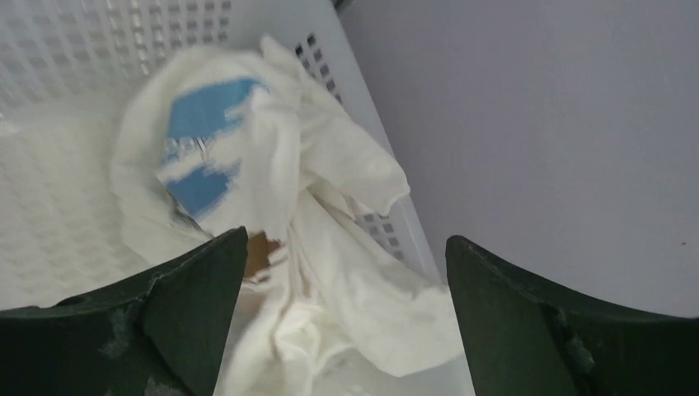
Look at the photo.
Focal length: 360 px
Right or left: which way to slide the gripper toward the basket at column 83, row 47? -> Left
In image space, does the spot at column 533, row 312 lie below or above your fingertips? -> Below
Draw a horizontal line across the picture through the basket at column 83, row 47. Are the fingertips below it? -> Yes
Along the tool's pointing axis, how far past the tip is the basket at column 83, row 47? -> About 102 mm
